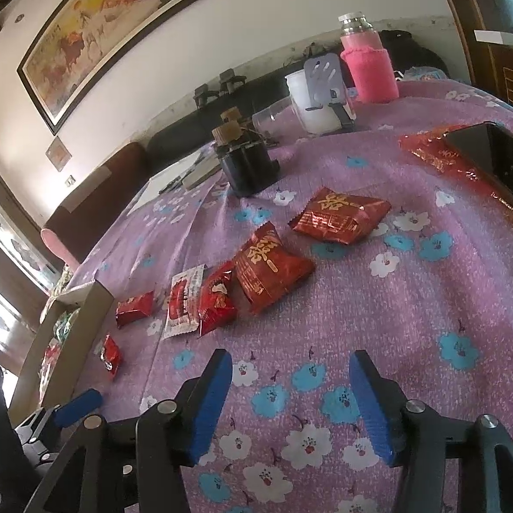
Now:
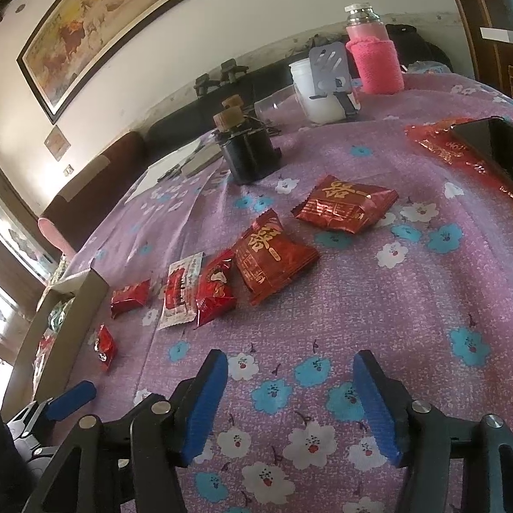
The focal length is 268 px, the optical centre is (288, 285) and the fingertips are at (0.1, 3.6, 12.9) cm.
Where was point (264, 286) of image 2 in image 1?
[263, 297]
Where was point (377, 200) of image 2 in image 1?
[370, 211]
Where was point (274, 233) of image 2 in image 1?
[272, 245]
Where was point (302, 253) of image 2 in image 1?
[298, 264]
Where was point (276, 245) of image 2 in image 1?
[274, 257]
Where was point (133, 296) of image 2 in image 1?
[138, 307]
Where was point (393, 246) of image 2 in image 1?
[385, 256]
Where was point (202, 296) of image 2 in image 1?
[204, 307]
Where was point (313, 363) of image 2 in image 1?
[309, 369]
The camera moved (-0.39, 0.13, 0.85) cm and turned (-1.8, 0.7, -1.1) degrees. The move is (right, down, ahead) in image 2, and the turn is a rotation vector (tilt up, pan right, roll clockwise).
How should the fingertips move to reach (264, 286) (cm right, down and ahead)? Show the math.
In image 1: (263, 297)
Lens distortion: small
Corrected for the turn = (263, 297) rotated by (1.8, -0.7, 1.1) degrees = (260, 288)
Parallax in x = 260 - 264 = -4 px, too small to triangulate
Depth: about 16.9 cm
Right of the camera = (x - centre x) * depth / focal length = (264 - 288) * 16.9 / 268 = -1.5 cm
Down from the camera = (y - centre y) * depth / focal length = (286 - 285) * 16.9 / 268 = 0.1 cm
From the fingertips = (right, down, depth) - fingertips = (-1.5, 0.1, 16.9) - (0.1, 3.6, 12.9) = (-1.6, -3.5, 4.0) cm
Between the fingers? no
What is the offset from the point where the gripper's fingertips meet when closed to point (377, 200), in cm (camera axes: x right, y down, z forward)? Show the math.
In image 1: (370, 211)
Lens distortion: small
Corrected for the turn = (370, 211) rotated by (1.8, -0.7, 1.1) degrees = (369, 204)
Parallax in x = 369 - 377 = -8 px, too small to triangulate
Depth: about 17.2 cm
Right of the camera: about 6.2 cm
Down from the camera: about -5.9 cm
From the fingertips = (right, down, depth) - fingertips = (6.2, -5.9, 17.2) - (0.1, 3.6, 12.9) = (6.1, -9.5, 4.3) cm
Between the fingers? no
